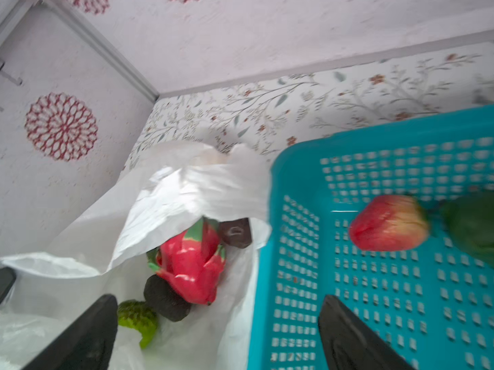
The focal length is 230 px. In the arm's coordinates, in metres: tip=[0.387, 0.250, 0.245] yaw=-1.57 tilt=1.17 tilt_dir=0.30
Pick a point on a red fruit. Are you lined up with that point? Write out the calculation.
Red fruit: at (387, 227)
Where the gripper would land, going straight down: (334, 331)
Gap right in the picture: about 0.079 m
Gap up in the picture: about 0.076 m
Picture right, in the arm's axes = (cos(yaw), sin(yaw)) = (cos(-1.57), sin(-1.57)) = (0.001, -1.000)
Picture up, in the arm's axes = (-sin(yaw), cos(yaw)) = (1.000, 0.001)
Move = gap right * picture right + gap up * picture up = 0.079 * (0.001, -1.000) + 0.076 * (1.000, 0.001) = (0.076, -0.079) m
Target = tip + move = (0.387, 0.250) + (0.076, -0.079) = (0.463, 0.171) m
Length of the move = sqrt(0.076^2 + (-0.079)^2) = 0.110 m
Lined up (within 0.02 m)? 0.110 >= 0.02, so no
